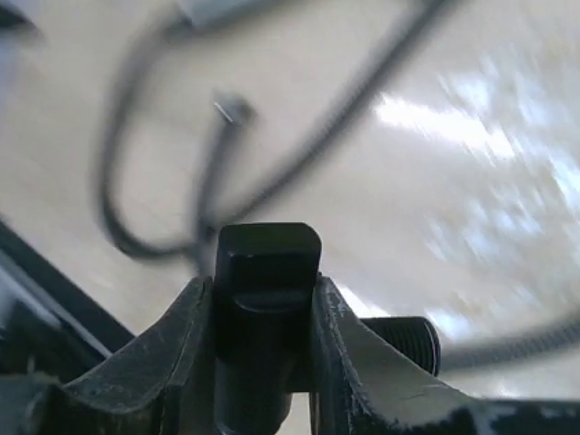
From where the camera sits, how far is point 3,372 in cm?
44.0

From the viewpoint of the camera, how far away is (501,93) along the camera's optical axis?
316 millimetres

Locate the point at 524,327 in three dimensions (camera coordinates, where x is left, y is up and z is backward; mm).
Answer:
(-127, -60, -298)

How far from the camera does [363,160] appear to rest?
357mm

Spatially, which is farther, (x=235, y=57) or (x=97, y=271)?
(x=97, y=271)

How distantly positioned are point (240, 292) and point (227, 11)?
31.3 cm

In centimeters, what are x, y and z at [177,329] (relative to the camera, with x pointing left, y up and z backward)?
(2.1, -2.1, -10.2)

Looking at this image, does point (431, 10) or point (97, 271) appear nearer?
point (431, 10)

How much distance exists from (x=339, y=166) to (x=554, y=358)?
0.559ft

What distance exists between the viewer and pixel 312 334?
0.114 meters

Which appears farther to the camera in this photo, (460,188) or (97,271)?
(97,271)

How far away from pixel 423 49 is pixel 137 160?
25.5 cm

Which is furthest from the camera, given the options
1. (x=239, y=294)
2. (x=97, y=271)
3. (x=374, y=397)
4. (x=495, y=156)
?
(x=97, y=271)

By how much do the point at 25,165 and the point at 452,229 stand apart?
1.447 feet

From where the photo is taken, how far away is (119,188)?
18.70 inches

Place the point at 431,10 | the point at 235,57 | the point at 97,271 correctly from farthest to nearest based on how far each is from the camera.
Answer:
1. the point at 97,271
2. the point at 235,57
3. the point at 431,10

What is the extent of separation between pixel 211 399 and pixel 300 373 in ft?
0.122

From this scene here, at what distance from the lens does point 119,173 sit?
47.7 cm

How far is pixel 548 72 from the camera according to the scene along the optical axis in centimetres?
30.4

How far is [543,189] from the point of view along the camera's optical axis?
0.984 feet

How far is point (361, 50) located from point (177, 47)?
0.171 meters

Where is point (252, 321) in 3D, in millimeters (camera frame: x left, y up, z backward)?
(9, -24, -127)

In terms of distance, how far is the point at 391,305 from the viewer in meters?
0.338
